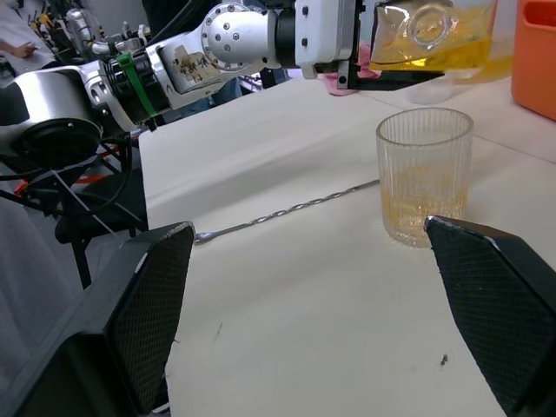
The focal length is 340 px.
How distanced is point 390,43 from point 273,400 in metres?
0.239

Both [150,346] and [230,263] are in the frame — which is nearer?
[150,346]

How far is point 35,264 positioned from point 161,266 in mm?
820

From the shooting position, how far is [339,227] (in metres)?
0.321

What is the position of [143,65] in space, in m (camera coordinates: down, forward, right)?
(-0.125, 0.303, -0.120)

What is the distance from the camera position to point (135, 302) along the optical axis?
6.4 centimetres

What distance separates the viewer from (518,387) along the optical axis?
0.066 m

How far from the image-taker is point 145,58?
305 mm

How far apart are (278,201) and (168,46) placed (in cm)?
18.6

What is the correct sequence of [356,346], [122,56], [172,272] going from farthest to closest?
[122,56] → [356,346] → [172,272]

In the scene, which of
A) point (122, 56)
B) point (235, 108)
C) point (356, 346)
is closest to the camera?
point (356, 346)

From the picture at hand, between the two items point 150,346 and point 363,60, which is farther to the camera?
point 363,60

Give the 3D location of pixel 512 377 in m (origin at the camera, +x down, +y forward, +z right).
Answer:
(0.035, 0.067, 0.047)

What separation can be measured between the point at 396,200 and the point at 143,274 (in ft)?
0.783

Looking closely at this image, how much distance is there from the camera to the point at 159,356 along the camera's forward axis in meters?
0.074

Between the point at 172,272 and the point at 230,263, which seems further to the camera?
the point at 230,263

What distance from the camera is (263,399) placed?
205mm

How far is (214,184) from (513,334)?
0.406 metres

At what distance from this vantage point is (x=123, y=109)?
31.3 cm

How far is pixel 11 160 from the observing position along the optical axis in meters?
0.291

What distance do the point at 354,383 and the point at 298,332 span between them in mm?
52

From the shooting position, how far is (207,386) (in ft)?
0.722

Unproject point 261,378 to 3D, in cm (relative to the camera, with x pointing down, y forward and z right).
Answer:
(11.1, 21.6, -1.0)
